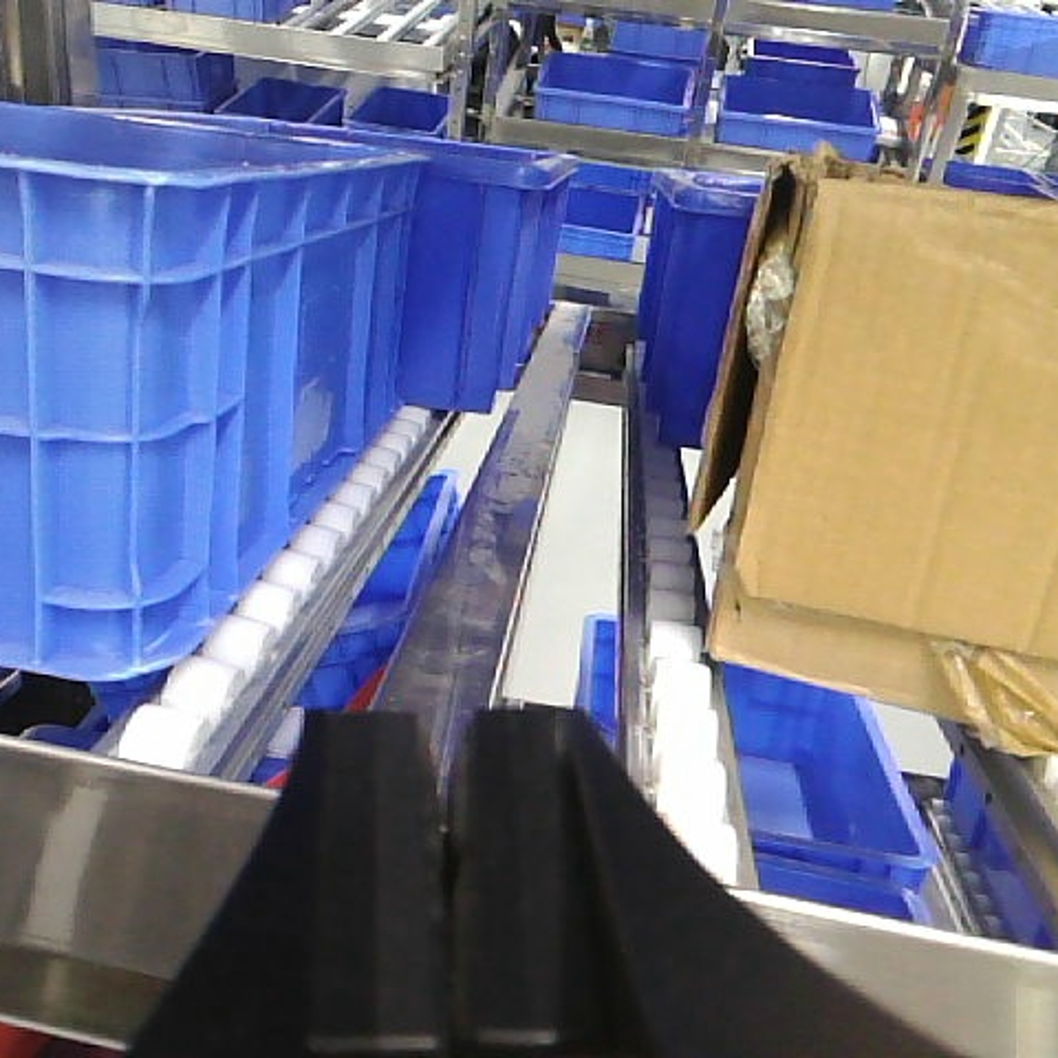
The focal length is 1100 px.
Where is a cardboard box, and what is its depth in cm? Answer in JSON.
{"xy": [940, 422], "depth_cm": 40.2}
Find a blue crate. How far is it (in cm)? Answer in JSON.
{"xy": [49, 355], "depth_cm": 33.3}
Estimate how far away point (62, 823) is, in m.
0.30
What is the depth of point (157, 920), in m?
0.30
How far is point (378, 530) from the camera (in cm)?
60.6
